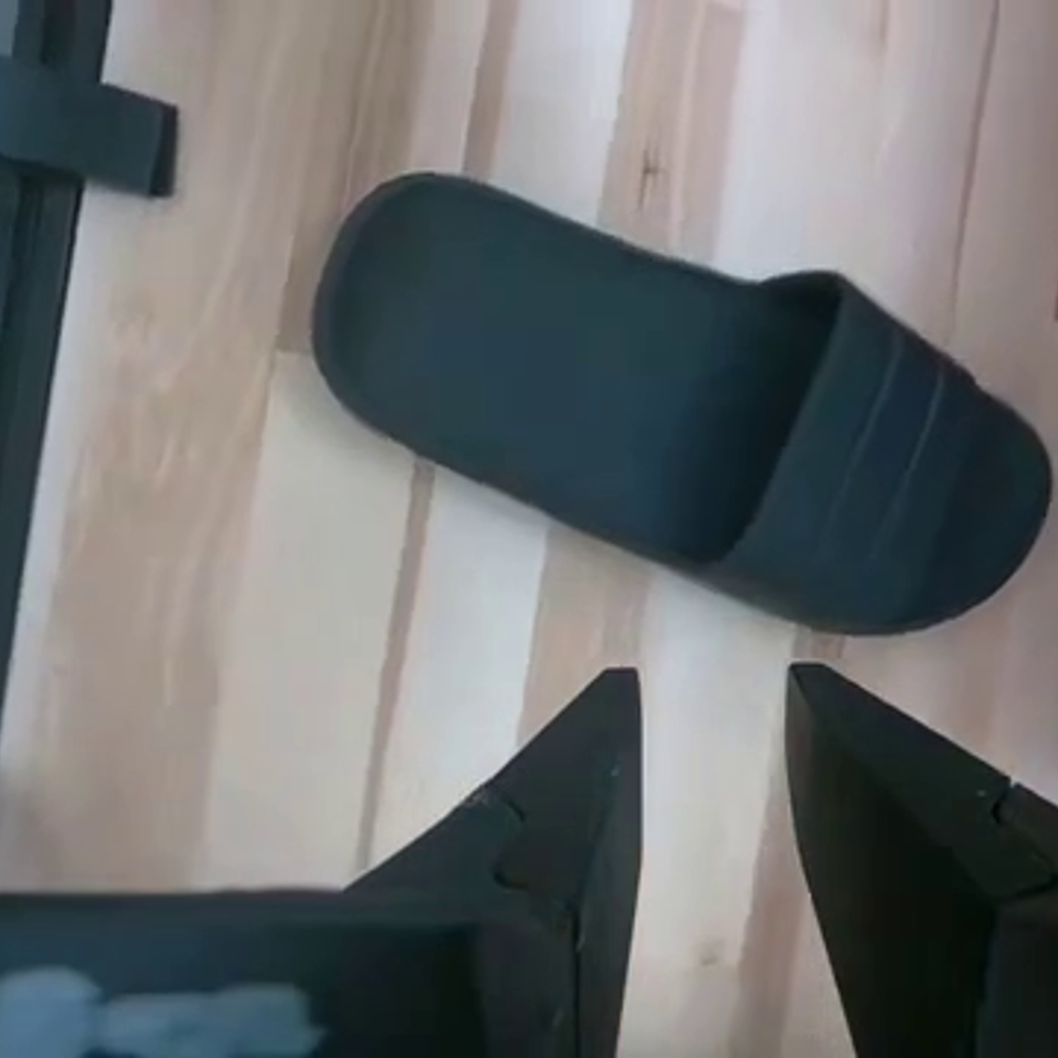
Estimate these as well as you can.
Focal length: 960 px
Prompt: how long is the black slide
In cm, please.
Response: ~24 centimetres

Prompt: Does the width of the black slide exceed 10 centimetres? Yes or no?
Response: no

